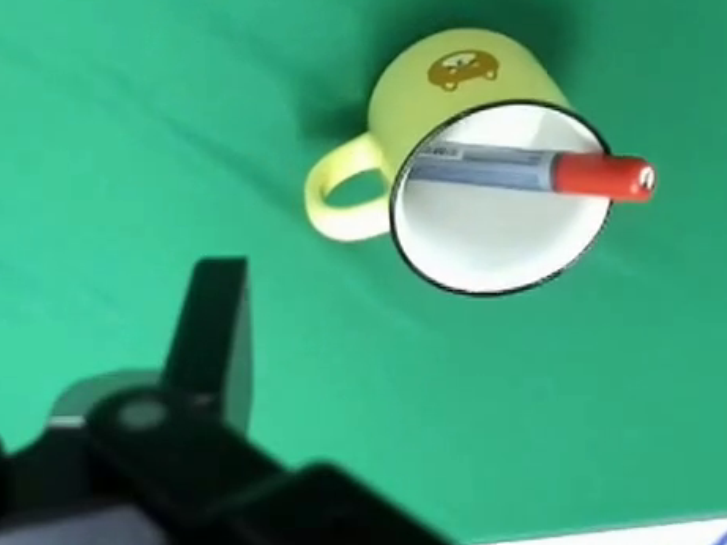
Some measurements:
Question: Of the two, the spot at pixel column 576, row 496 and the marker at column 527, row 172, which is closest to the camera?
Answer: That would be the marker at column 527, row 172.

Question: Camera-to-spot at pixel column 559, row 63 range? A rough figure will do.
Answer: Depth: 54 cm.

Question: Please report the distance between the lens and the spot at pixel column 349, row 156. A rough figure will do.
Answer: Roughly 51 cm from the viewpoint.

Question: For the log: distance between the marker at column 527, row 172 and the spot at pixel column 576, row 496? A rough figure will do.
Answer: The distance is about 31 cm.

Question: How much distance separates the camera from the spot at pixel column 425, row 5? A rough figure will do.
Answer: Roughly 51 cm.

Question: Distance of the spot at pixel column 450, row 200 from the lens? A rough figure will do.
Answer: It's roughly 51 cm from the lens.

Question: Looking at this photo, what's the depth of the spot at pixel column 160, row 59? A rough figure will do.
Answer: The depth is 51 cm.

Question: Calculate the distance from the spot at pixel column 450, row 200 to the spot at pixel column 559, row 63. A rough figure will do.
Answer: Around 9 cm, point to point.

